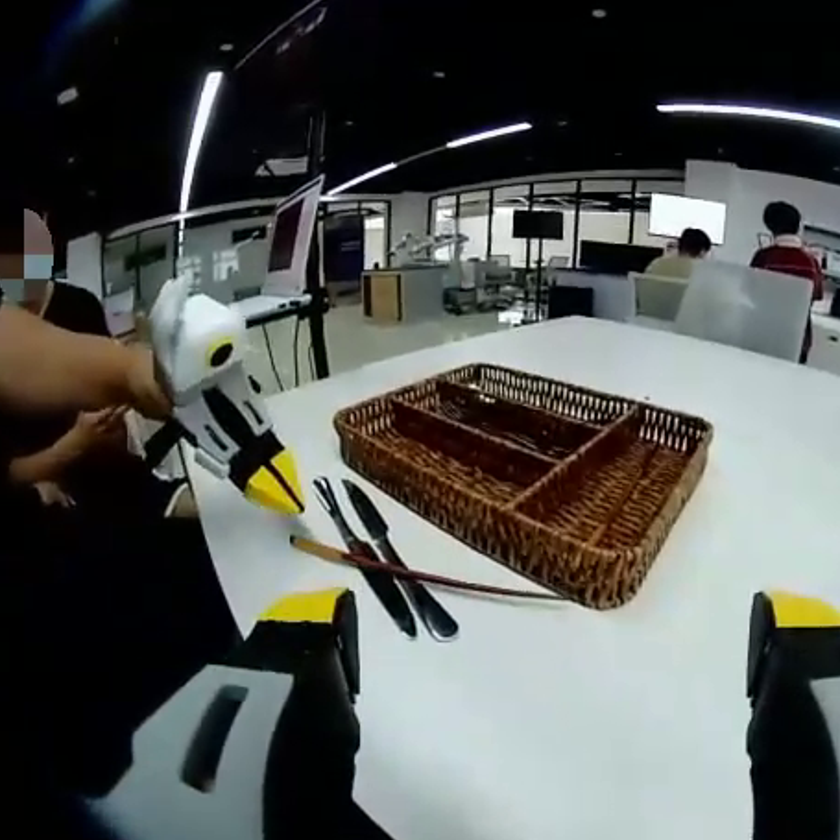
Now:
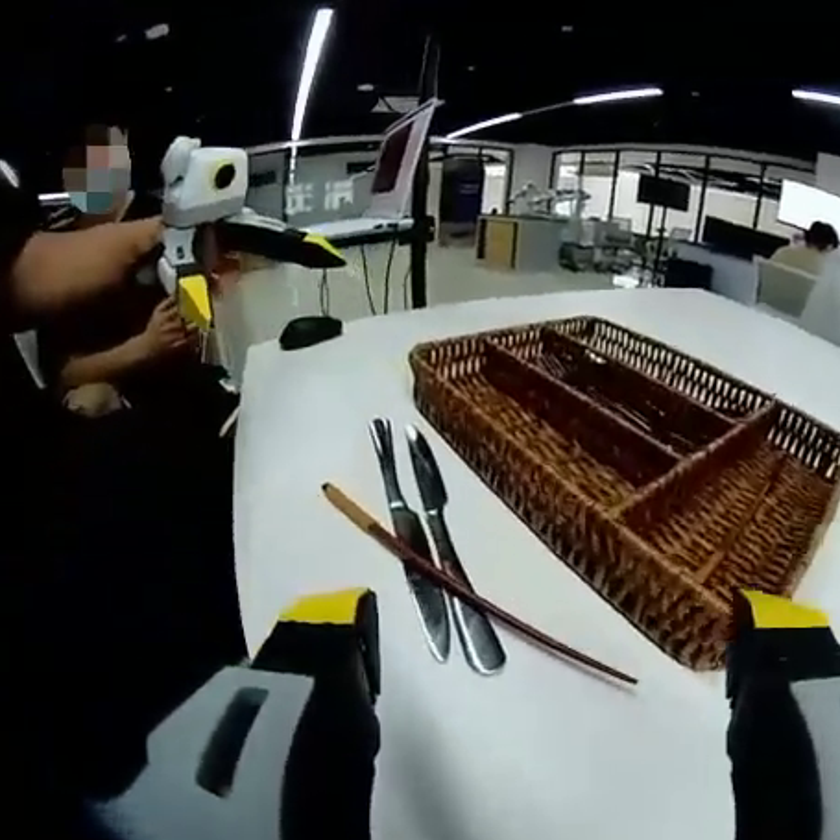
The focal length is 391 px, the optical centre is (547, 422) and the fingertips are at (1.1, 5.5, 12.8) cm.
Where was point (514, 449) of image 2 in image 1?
[430, 477]
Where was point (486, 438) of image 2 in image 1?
[408, 476]
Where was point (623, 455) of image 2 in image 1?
[516, 470]
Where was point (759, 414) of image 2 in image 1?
[624, 417]
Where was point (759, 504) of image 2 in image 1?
[634, 487]
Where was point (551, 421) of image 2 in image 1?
[455, 456]
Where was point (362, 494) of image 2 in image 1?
[323, 537]
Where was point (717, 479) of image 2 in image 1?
[595, 474]
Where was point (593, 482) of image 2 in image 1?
[495, 494]
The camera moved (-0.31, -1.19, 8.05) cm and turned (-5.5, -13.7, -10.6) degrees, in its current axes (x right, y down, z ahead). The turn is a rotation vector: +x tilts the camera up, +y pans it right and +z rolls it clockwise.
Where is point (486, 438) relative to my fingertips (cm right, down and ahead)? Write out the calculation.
In image 1: (408, 476)
Lens distortion: too large to triangulate
Depth by eye ≈ 25.5 cm
Right of the camera = (x - centre x) × depth / focal length = (486 - 547) × 25.5 / 391 = -4.0 cm
Down from the camera = (y - centre y) × depth / focal length = (438 - 422) × 25.5 / 391 = 1.0 cm
Offset = (right, down, depth) - fingertips = (-4.0, 1.0, 25.5) - (1.1, 5.5, 12.8) = (-5.1, -4.5, 12.7) cm
Is that point where the fingertips would close? no
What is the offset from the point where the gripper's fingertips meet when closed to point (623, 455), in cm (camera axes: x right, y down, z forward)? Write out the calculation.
In image 1: (516, 470)
Lens distortion: small
With the camera's turn undone = (516, 470) rotated by (5.5, 13.7, 10.6) degrees = (605, 435)
Shift in y = 435 - 455 = -20 px
Pixels from centre = 435 - 422 = 13 px
Depth = (focal length × move down - pixels from centre × move ahead) / shift = (391 × (-1.19) - 13 × 8.05) / (-20) = (-465.29 - 104.65) / (-20) = -569.94 / (-20) = 28.5 cm
Right of the camera = (x - centre x) × depth / focal length = (623 - 547) × 28.5 / 391 = 5.5 cm
Down from the camera = (y - centre y) × depth / focal length = (455 - 422) × 28.5 / 391 = 2.4 cm
Offset = (right, down, depth) - fingertips = (5.5, 2.4, 28.5) - (1.1, 5.5, 12.8) = (4.4, -3.1, 15.7) cm
Is that point where the fingertips would close? no
